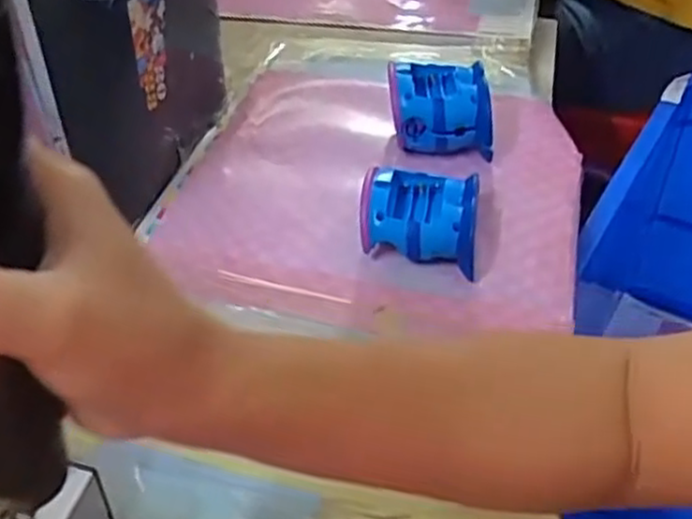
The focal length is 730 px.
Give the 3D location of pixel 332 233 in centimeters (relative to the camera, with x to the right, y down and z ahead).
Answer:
(-1.1, -2.0, 56.3)

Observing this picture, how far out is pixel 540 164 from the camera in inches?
25.21

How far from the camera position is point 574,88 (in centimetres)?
120.8

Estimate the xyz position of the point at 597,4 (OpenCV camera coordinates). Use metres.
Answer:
(0.388, -0.394, 1.134)

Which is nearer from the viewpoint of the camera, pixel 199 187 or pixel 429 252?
pixel 429 252

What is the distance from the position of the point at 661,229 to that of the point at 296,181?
0.592 meters

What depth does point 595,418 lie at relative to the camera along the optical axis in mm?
326

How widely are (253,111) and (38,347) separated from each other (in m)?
0.531

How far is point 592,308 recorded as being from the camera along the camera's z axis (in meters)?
1.079

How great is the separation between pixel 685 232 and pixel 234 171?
647 mm

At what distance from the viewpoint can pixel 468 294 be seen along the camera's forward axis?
1.706ft

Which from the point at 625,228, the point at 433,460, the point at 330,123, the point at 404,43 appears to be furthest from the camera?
the point at 625,228

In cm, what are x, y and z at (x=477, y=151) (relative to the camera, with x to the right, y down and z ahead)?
(11.1, -9.3, 62.9)

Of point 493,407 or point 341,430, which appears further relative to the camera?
point 493,407

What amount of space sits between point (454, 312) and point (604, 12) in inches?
32.35

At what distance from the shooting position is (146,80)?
53.3cm

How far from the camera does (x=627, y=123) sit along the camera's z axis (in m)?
1.266

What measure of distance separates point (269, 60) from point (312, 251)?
1.114 ft

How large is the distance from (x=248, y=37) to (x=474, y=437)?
25.87 inches

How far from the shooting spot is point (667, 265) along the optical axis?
1022mm

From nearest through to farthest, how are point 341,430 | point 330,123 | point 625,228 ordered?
point 341,430
point 330,123
point 625,228

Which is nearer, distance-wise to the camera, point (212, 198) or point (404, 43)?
point (212, 198)

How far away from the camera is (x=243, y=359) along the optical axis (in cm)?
24.6
